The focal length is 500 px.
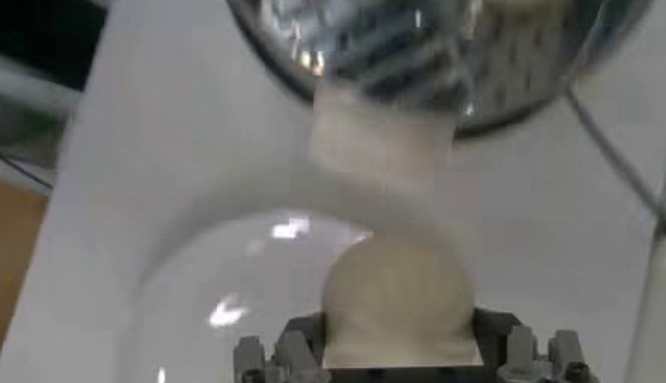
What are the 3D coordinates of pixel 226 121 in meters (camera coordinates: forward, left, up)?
(0.507, 0.103, 0.068)

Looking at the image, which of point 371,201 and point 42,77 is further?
point 42,77

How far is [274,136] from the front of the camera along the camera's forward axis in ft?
1.651

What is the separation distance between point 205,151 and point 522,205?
319 millimetres

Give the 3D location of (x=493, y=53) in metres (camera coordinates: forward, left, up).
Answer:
(0.353, -0.116, 0.100)

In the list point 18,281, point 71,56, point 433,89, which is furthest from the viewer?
point 18,281

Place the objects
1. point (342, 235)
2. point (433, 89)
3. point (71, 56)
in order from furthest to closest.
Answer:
point (71, 56) > point (342, 235) > point (433, 89)

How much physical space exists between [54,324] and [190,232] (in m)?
0.150

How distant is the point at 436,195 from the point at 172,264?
0.256 m

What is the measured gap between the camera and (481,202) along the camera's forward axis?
0.486 m

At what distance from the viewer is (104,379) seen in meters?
0.480

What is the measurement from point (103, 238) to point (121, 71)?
0.537 feet

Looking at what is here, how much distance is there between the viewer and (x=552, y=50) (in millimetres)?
353

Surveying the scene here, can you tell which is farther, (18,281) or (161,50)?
(18,281)

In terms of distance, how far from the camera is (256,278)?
0.476m

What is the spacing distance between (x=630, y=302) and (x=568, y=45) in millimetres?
277

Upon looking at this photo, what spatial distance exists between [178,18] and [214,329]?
0.306m

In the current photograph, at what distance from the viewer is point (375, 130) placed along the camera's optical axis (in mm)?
297

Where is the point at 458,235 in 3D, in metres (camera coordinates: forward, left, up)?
(0.483, -0.126, -0.044)

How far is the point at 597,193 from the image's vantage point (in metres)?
0.482

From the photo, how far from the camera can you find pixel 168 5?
0.522m

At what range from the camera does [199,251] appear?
0.466 meters
